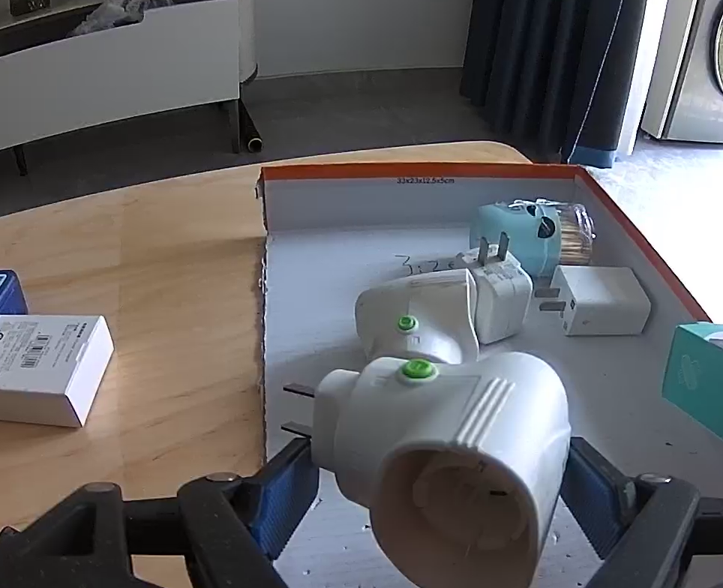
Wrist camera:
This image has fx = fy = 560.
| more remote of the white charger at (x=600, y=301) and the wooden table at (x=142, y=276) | The wooden table. |
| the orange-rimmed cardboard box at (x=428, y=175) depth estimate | 36.5 centimetres. |
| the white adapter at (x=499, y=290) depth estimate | 27.0 centimetres. |
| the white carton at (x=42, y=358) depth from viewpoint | 24.9 centimetres. |
